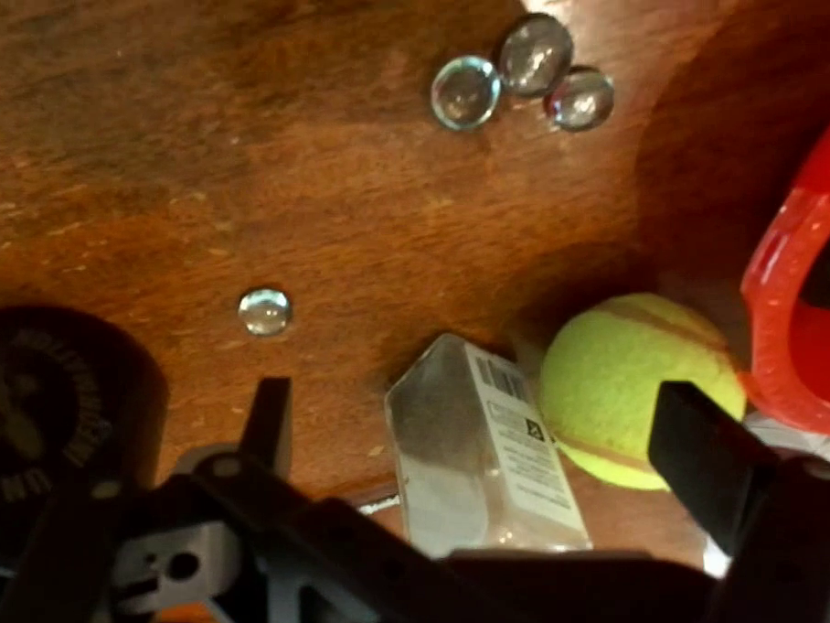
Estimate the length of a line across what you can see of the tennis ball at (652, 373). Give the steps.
Actual span: about 6.1 cm
Edges: (565, 455), (708, 321)
Span in pixels = sqrt((708 - 565)^2 + (455 - 321)^2) = 196 px
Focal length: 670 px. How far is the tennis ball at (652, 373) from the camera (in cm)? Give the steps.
Distance = focal length * actual span / span in pixels = 670 * 6.1 / 196 = 20.9 cm
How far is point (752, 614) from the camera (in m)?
0.074
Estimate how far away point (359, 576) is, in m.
0.083
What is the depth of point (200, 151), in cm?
19.6
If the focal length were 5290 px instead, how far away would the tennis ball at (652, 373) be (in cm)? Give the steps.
Distance = focal length * actual span / span in pixels = 5290 * 6.1 / 196 = 164.6 cm
